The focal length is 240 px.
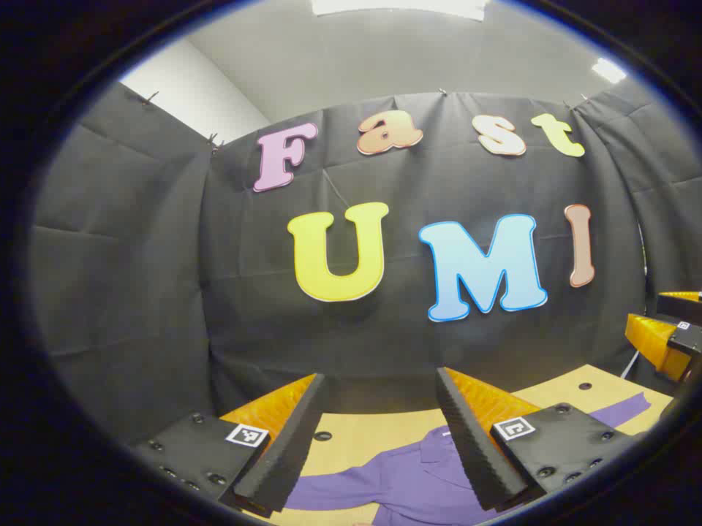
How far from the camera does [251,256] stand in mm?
814

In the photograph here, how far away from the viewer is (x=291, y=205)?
787mm

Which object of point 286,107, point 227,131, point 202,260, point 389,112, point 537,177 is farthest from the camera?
point 286,107

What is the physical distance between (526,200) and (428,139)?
1.329 ft

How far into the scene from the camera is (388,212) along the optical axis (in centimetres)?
69.8

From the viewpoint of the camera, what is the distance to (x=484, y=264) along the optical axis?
1.964 ft

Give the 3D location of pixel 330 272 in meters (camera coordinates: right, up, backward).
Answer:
(-0.065, -0.035, -0.723)

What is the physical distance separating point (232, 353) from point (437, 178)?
3.452 feet

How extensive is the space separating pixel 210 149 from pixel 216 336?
1119 millimetres

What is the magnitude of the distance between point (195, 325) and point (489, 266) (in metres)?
1.19

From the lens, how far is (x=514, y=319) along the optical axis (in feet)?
1.81

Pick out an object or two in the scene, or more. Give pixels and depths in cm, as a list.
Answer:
- light wooden table (361, 438): 51.1 cm

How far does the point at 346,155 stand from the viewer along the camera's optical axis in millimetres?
742

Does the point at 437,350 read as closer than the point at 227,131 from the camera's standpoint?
Yes

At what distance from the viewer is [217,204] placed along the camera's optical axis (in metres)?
0.90

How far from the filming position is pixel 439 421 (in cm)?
52.7

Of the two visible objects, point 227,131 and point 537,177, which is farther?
point 227,131

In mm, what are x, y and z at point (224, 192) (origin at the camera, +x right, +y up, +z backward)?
(-571, 357, -896)
